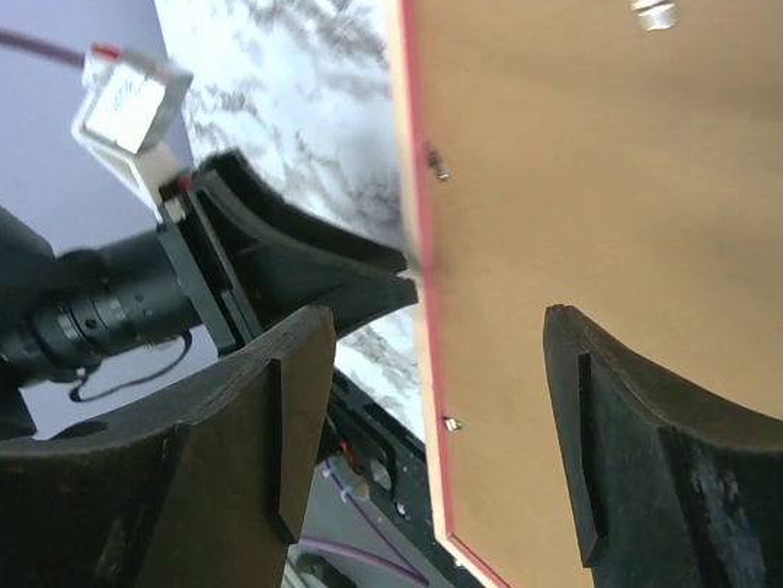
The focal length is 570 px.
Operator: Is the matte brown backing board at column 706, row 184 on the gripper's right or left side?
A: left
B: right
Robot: B
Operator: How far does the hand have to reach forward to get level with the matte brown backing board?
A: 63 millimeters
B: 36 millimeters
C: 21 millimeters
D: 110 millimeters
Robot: A
